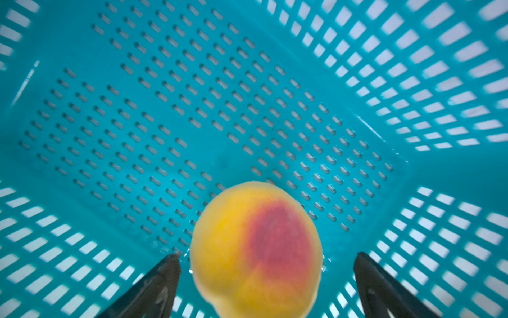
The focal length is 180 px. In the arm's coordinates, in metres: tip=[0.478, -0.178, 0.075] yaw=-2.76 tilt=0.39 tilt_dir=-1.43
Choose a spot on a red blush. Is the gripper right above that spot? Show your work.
Red blush: pixel (255, 248)
Spot straight below the gripper: (262, 261)
Gap right in the image ≈ -0.004 m
Gap up in the image ≈ 0.014 m
Image right, in the arm's axes = (cos(yaw), sin(yaw)) = (cos(-2.76), sin(-2.76)) = (-0.928, -0.372)
Image up, in the arm's axes = (-sin(yaw), cos(yaw)) = (0.372, -0.928)
Move = gap right · image right + gap up · image up = -0.004 · (-0.928, -0.372) + 0.014 · (0.372, -0.928) = (0.009, -0.012) m
Goal = tip + move = (0.478, -0.178) + (0.009, -0.012) = (0.487, -0.190) m
Distance to move = √(0.009² + (-0.012)²) = 0.015 m
Lined up (within 0.02 m)? 0.015 < 0.02, so yes
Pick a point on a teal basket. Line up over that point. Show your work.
Teal basket: pixel (192, 110)
Spot straight below the gripper: (262, 261)
Gap right in the image ≈ -0.049 m
Gap up in the image ≈ 0.083 m
Image right, in the arm's axes = (cos(yaw), sin(yaw)) = (cos(-2.76), sin(-2.76)) = (-0.928, -0.372)
Image up, in the arm's axes = (-sin(yaw), cos(yaw)) = (0.372, -0.928)
Move = gap right · image right + gap up · image up = -0.049 · (-0.928, -0.372) + 0.083 · (0.372, -0.928) = (0.076, -0.059) m
Goal = tip + move = (0.478, -0.178) + (0.076, -0.059) = (0.554, -0.237) m
Distance to move = √(0.076² + (-0.059)²) = 0.096 m
Lined up to begin with (within 0.02 m)? 0.096 ≥ 0.02, so no
